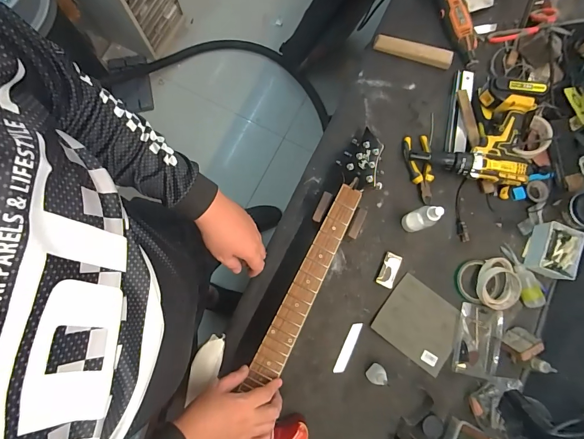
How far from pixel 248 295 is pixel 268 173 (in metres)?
0.909

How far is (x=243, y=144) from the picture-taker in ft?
5.148

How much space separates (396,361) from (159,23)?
1.622 m

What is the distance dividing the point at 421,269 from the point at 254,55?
135.1 cm

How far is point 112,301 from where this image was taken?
262 millimetres

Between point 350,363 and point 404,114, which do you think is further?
point 404,114

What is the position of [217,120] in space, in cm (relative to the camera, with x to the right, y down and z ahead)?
(-35.3, -46.8, 158.4)

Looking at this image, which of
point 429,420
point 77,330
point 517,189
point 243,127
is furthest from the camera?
point 243,127

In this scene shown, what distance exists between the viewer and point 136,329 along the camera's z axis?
31.8 cm

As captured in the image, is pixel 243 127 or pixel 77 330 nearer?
pixel 77 330

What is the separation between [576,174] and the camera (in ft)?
2.408

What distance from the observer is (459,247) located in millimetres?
727

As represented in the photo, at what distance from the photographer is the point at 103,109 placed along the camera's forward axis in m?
0.397

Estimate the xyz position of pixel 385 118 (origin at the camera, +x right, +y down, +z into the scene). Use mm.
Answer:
(216, -232, 773)

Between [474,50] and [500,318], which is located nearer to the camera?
[500,318]

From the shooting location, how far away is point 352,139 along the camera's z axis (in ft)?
2.432

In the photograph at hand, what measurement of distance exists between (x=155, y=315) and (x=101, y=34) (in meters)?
1.705

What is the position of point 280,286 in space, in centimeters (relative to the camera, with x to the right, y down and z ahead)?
(-2.9, 17.1, 86.0)

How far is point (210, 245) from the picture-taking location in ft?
1.729

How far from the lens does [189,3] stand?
1.809 meters

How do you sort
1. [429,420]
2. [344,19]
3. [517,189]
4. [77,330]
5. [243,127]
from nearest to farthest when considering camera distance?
1. [77,330]
2. [429,420]
3. [517,189]
4. [344,19]
5. [243,127]

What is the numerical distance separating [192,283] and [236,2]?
186.4cm

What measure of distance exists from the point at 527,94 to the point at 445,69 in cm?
19.0
